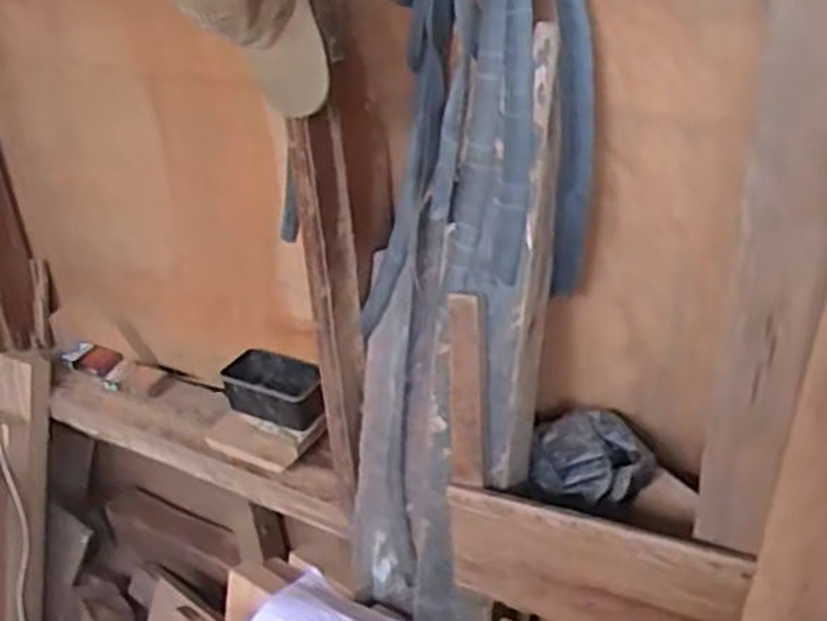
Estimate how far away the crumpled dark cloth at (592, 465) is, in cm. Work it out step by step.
Edge pixels: (529, 464), (658, 464)
True span ≈ 13.2 cm
Span in the image = 658 − 529 = 129 px
Focal length ≈ 840 px
Depth = focal length × true span ÷ span in the image = 840 × 13.2 ÷ 129 = 86.0 cm
